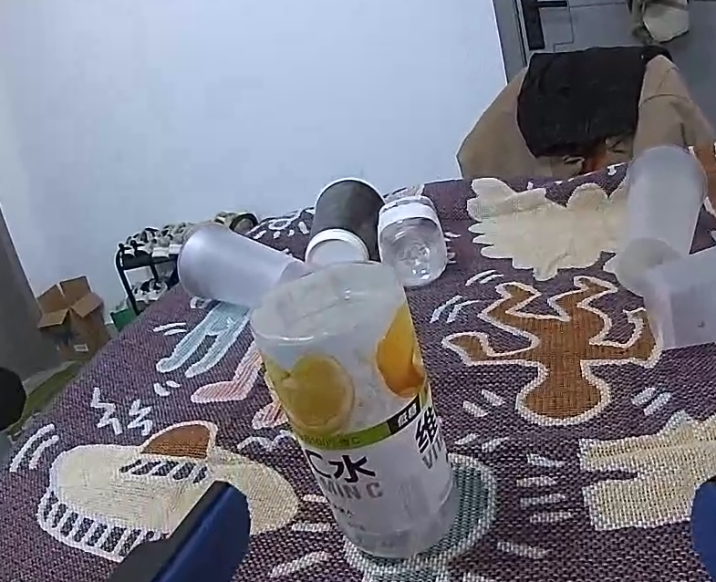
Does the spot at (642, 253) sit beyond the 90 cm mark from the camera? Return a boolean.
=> false
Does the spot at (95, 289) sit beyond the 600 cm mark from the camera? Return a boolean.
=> false
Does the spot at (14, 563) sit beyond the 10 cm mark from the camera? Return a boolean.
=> true
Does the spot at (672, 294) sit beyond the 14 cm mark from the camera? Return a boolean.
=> true
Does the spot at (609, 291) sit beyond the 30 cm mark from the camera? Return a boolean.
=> true
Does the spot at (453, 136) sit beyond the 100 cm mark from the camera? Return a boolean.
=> true
